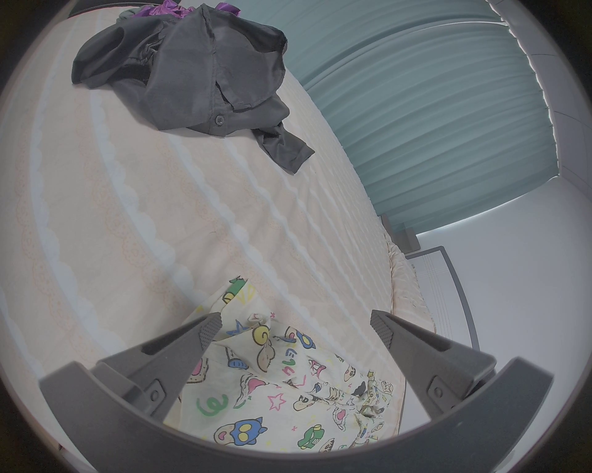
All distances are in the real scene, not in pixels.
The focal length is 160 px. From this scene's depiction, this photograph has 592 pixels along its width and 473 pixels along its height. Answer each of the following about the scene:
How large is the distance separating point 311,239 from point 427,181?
151.2 centimetres

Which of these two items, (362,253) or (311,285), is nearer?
(311,285)

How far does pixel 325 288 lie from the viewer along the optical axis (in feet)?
0.899

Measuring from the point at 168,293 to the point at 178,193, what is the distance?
0.094 metres

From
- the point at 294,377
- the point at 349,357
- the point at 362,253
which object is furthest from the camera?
the point at 362,253

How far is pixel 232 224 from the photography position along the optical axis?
0.560 feet

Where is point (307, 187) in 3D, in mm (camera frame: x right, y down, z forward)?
(26, -106, 339)

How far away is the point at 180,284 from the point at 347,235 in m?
0.416

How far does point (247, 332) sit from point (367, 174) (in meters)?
1.523

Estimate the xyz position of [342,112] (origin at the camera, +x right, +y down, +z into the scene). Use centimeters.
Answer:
(38.0, -101.2, 106.9)

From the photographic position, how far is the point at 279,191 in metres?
0.259

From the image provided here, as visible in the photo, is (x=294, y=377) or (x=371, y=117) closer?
(x=294, y=377)

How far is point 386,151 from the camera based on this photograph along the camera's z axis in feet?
3.728

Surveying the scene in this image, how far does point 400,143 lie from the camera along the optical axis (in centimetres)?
105.0

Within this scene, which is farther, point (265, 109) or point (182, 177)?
point (265, 109)

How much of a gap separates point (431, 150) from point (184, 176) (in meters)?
1.640

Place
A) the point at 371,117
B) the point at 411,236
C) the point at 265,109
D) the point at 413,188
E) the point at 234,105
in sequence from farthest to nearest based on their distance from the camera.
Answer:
the point at 411,236 → the point at 413,188 → the point at 371,117 → the point at 265,109 → the point at 234,105

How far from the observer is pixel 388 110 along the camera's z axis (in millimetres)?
936

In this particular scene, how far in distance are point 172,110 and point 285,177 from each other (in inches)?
8.10

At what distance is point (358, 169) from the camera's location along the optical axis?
1.316m

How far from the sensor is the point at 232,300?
138mm

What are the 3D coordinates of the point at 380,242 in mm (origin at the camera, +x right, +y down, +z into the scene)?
(492, 33, 861)

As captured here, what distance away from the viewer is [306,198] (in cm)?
32.0
